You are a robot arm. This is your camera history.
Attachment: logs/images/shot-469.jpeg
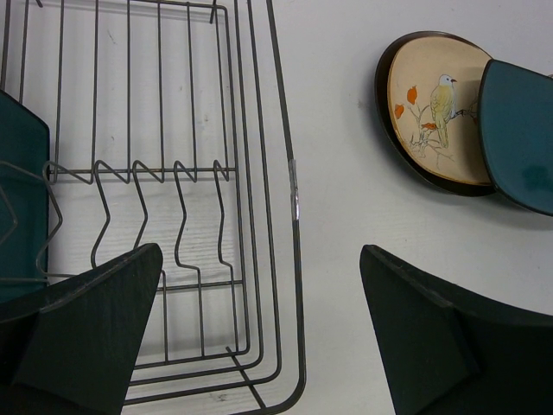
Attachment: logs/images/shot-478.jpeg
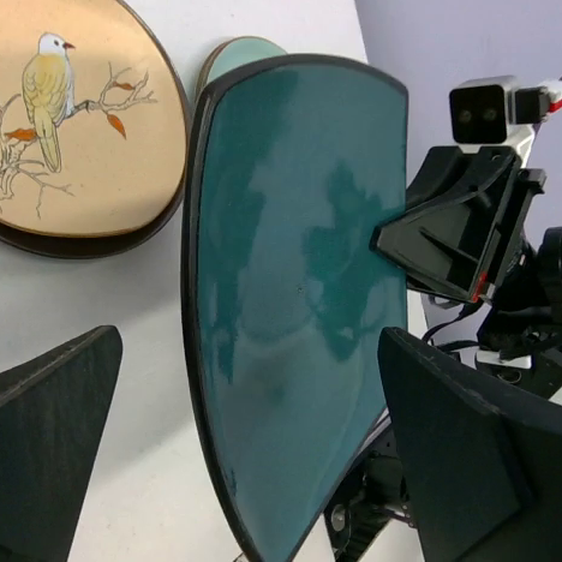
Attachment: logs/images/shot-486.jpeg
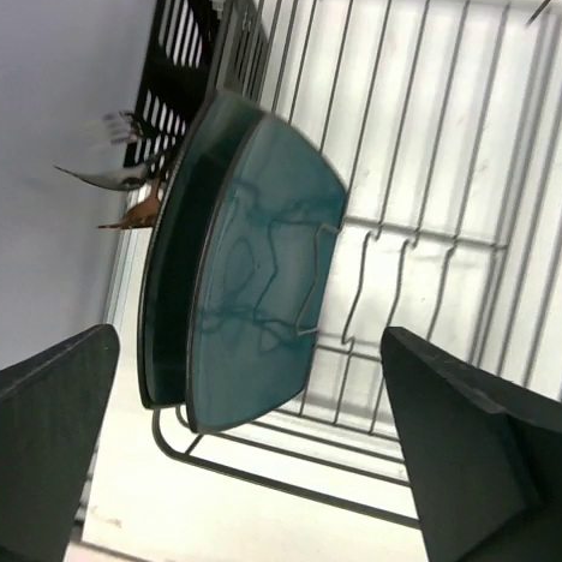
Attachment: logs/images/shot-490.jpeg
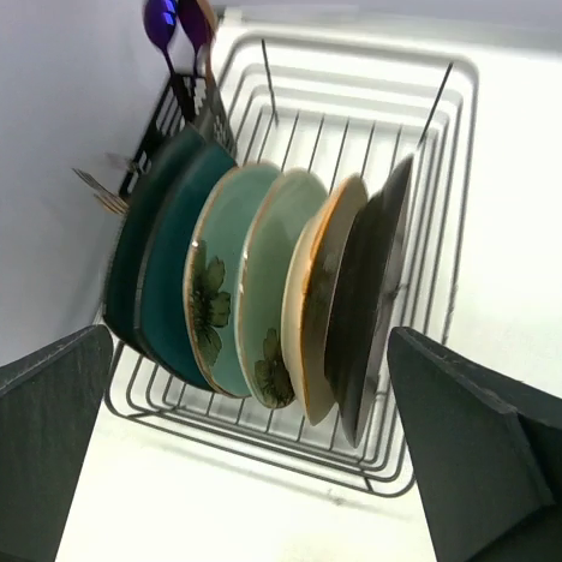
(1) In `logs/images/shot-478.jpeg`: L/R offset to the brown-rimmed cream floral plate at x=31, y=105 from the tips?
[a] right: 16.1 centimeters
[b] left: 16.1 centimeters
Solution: b
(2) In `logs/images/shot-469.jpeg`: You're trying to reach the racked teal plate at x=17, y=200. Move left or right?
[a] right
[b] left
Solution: b
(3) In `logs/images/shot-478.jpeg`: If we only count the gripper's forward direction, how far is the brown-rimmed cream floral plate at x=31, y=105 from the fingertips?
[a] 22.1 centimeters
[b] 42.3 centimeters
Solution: a
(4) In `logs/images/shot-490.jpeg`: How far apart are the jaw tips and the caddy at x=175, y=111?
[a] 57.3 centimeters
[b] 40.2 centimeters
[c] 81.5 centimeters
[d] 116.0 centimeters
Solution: b
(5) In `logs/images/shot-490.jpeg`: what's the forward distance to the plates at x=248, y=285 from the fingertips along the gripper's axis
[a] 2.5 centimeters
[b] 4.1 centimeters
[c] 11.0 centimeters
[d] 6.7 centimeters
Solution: c
